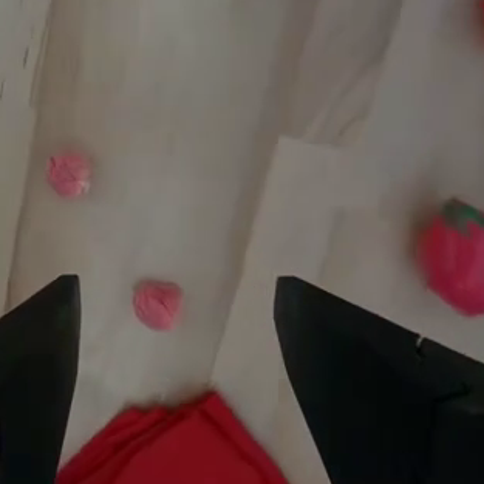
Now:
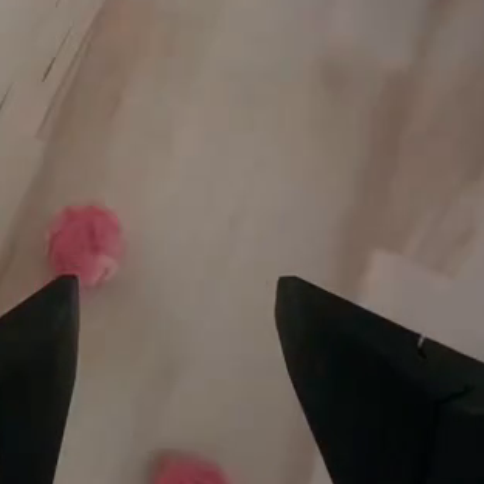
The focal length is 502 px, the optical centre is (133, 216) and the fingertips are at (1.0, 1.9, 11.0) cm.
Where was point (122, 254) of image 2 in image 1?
[93, 178]
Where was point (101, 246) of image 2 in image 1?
[77, 178]
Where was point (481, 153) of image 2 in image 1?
[383, 39]
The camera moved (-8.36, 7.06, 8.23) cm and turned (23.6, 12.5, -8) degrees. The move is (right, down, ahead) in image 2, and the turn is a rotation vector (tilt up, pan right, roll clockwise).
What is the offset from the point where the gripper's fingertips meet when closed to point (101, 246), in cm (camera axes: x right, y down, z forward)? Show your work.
In image 1: (77, 178)
Lens distortion: small
With the camera's turn undone = (77, 178) rotated by (-23.6, -12.5, 8) degrees = (-55, 378)
Shift in x = -55 − 101 = -156 px
Pixels from centre = -55 − 133 = -188 px
Depth = (focal length × move right − pixels from centre × move ahead) / shift = (502 × (-8.36) − (-188) × 8.23) / (-156) = (-4196.72 − (-1547.24)) / (-156) = -2649.48 / (-156) = 17.0 cm
Right of the camera = (x − centre x) × depth / focal length = (101 − 133) × 17.0 / 502 = -1.1 cm
Down from the camera = (y − centre y) × depth / focal length = (246 − 216) × 17.0 / 502 = 1.0 cm
From the fingertips = (right, down, depth) − fingertips = (-1.1, 1.0, 17.0) − (1.0, 1.9, 11.0) = (-2.1, -0.9, 6.0) cm
Would closing now pinch that exact spot? no
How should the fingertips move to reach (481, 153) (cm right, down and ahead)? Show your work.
In image 1: (383, 39)
Lens distortion: small
With the camera's turn undone = (383, 39) rotated by (-23.6, -12.5, 8) degrees = (256, 283)
Shift in x = 256 − 481 = -225 px
Pixels from centre = 256 − 133 = 123 px
Depth = (focal length × move right − pixels from centre × move ahead) / shift = (502 × (-8.36) − 123 × 8.23) / (-225) = (-4196.72 − 1012.29) / (-225) = -5209.01 / (-225) = 23.2 cm
Right of the camera ≈ 16.3 cm
Down from the camera ≈ -2.9 cm
From the fingertips = (right, down, depth) − fingertips = (16.3, -2.9, 23.2) − (1.0, 1.9, 11.0) = (15.3, -4.8, 12.2) cm
Would closing now pinch that exact spot? no
